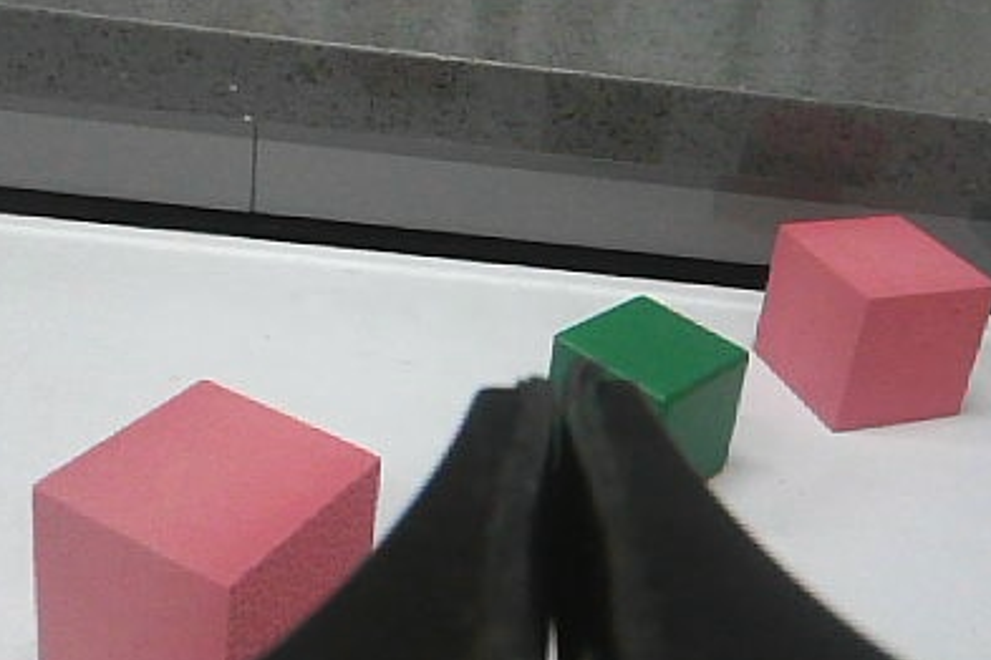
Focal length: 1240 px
For the arm to point straight at the pink cube, its up/down shift in the gripper's own frame is 10.9 centimetres down.
For the fingertips to be even with the pink cube, the arm must advance 14.6 centimetres.
With respect to the fingers, the pink cube is located on the left.
